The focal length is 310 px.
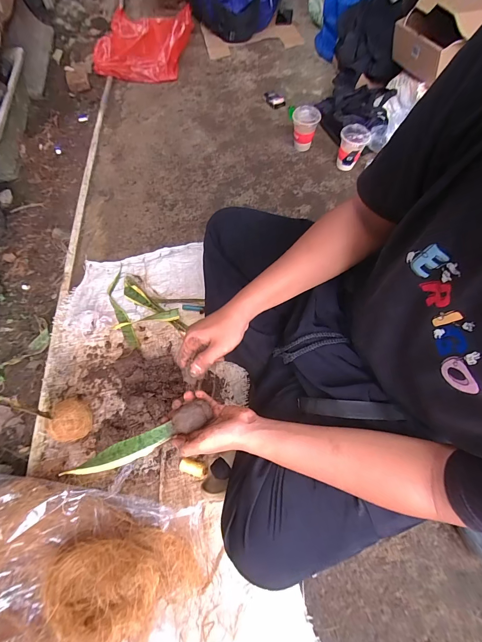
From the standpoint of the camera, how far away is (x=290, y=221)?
0.64 meters

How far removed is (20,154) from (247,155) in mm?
791

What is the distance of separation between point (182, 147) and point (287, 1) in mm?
1597

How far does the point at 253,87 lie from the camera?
143.9 cm

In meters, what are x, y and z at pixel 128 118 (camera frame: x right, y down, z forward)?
(-0.467, -0.842, 1.288)

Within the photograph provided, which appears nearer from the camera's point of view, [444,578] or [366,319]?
[366,319]

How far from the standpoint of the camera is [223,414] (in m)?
0.48

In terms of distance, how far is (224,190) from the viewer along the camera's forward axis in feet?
3.46

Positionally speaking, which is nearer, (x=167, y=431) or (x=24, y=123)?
(x=167, y=431)

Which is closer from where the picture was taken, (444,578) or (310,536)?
(310,536)

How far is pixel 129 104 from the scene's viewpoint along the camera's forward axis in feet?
4.44

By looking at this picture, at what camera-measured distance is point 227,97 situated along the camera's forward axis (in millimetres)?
1379

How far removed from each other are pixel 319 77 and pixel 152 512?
1788mm

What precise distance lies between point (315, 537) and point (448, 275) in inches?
13.62

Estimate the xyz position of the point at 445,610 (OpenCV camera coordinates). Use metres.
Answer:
(0.352, 0.499, 0.534)

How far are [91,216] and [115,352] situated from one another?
0.51 meters

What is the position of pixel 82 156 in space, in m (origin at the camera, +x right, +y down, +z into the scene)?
(-0.599, -0.626, 1.177)

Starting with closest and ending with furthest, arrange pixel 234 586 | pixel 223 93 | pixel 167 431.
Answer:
pixel 167 431 < pixel 234 586 < pixel 223 93

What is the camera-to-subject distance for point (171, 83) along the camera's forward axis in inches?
55.92

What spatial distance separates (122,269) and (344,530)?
2.667 feet

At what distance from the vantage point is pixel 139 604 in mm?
446

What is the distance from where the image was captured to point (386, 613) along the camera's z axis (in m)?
0.54

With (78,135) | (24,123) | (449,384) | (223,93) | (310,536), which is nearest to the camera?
(449,384)
